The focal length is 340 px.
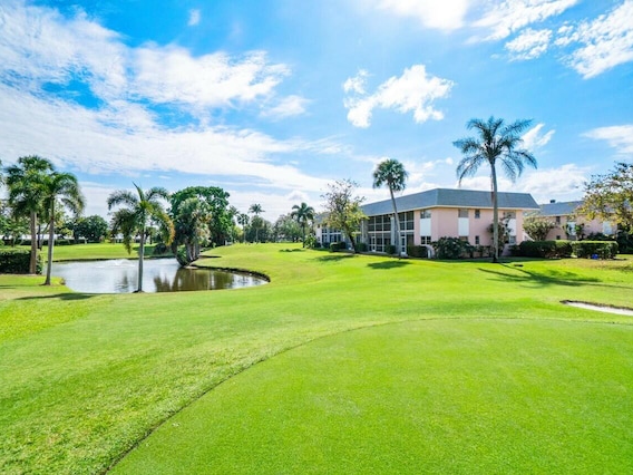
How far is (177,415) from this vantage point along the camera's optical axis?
15.7 ft

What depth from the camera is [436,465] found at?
3480 mm

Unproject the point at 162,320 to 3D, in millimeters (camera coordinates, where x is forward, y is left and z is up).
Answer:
(11244, 5144, -2776)

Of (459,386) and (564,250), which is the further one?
(564,250)

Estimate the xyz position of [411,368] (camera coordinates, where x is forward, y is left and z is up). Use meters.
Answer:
(6.04, -1.72, -2.36)

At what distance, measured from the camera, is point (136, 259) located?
188ft

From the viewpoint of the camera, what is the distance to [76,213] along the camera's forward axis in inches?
928

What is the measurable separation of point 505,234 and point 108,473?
43.7m

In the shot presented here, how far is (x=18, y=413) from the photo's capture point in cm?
513

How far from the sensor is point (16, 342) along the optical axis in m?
8.68

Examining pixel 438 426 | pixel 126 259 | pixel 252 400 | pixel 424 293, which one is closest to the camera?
pixel 438 426

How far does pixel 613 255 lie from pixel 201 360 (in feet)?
137

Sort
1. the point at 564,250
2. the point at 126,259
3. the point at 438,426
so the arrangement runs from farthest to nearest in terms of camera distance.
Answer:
1. the point at 126,259
2. the point at 564,250
3. the point at 438,426

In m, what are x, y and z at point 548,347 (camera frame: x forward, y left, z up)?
(7.02, -4.87, -2.31)

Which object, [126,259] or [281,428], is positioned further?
[126,259]

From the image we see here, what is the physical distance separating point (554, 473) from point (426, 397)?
1.76 m

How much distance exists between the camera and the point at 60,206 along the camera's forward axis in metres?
23.4

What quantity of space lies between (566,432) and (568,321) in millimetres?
6862

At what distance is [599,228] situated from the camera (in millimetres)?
46675

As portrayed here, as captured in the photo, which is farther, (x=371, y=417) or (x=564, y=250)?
(x=564, y=250)

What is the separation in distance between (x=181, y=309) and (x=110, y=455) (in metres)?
10.1

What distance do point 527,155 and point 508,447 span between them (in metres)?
30.0

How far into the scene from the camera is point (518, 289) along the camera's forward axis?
16.9 metres
